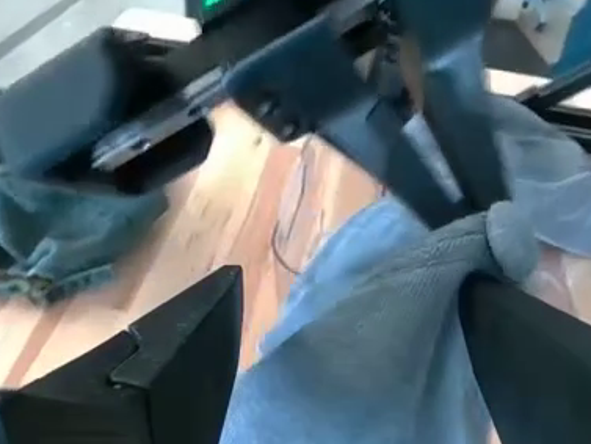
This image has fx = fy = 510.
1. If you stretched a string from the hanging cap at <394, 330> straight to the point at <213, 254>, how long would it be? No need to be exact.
Roughly 0.34 m.
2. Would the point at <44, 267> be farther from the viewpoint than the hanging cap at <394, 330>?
Yes.
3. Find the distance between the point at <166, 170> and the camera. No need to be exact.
Roughly 0.17 m.
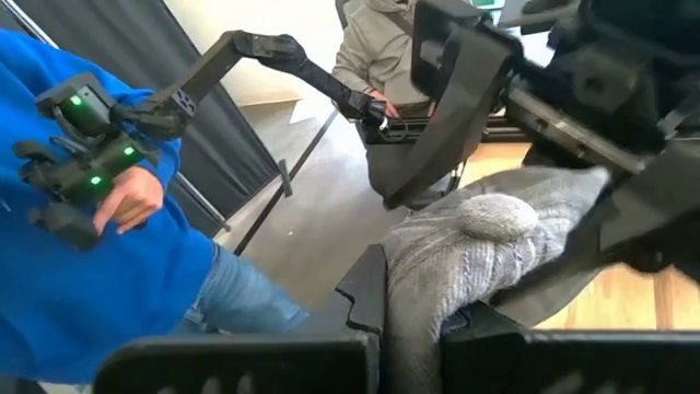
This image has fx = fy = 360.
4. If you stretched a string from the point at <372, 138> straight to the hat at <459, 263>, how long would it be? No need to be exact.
Roughly 0.91 m.
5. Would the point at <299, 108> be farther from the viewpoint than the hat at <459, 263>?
Yes.
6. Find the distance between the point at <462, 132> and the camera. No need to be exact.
Roughly 0.15 m.
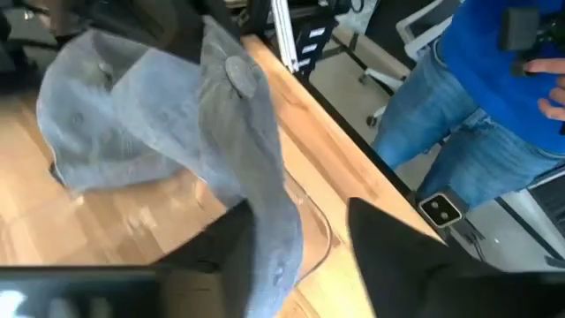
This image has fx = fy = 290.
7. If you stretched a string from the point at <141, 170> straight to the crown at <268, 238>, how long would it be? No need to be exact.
Roughly 0.25 m.
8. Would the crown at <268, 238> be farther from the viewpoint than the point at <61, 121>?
No.
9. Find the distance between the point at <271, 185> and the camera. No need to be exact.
Roughly 0.11 m.
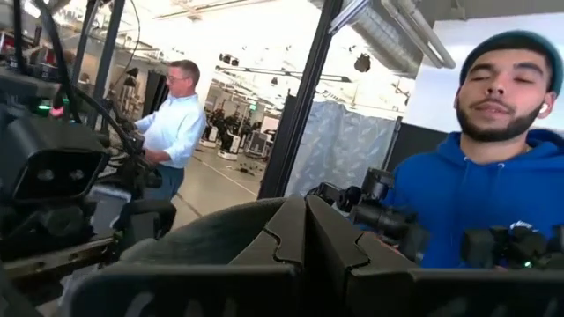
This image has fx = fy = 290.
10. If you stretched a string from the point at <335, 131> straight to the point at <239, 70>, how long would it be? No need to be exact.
Roughly 2.80 m.
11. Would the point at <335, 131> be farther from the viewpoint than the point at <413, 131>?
Yes.
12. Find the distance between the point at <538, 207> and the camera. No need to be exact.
Roughly 0.55 m.
